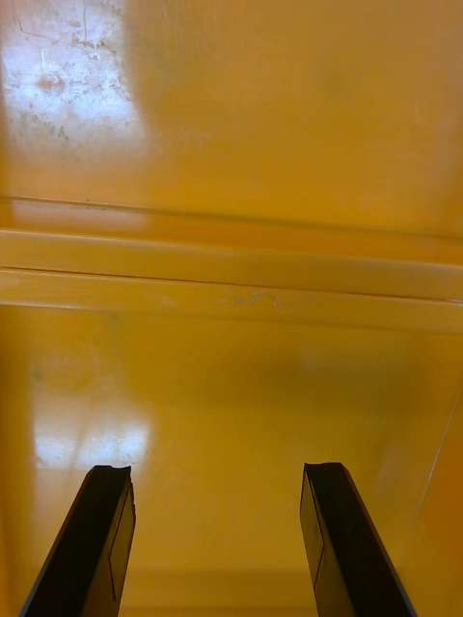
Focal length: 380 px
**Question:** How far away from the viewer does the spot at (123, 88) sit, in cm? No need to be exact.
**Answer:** 18 centimetres.

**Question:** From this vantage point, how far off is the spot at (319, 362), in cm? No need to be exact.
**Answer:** 23 centimetres.

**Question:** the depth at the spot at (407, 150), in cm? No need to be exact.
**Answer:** 20 centimetres.

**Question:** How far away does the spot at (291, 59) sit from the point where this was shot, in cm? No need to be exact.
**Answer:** 18 centimetres.

